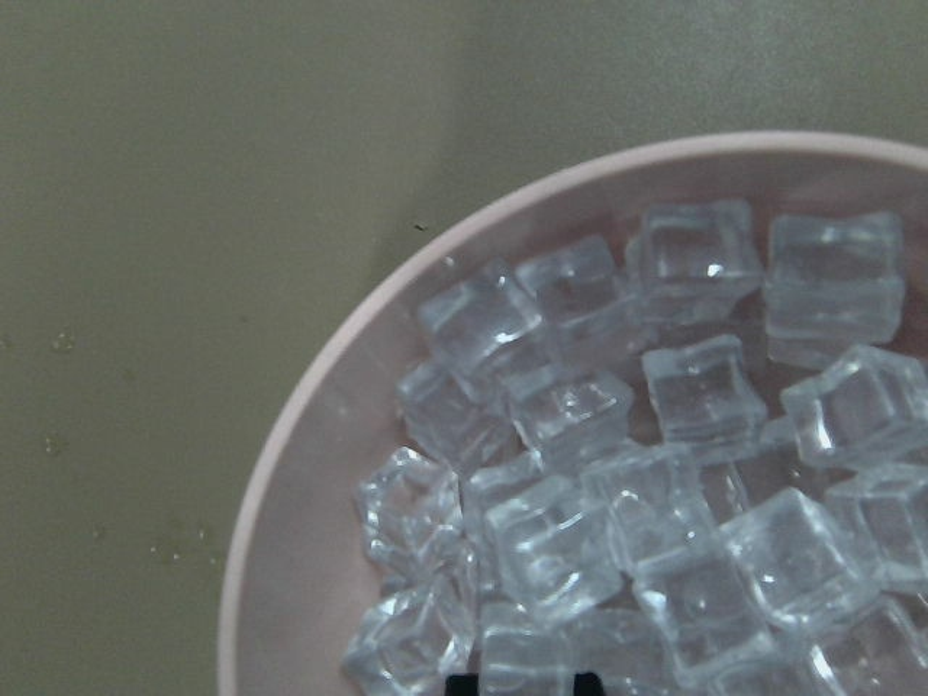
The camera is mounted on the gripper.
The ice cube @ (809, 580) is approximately 2.4 centimetres in width.
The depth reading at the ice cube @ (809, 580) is 14.8 centimetres.
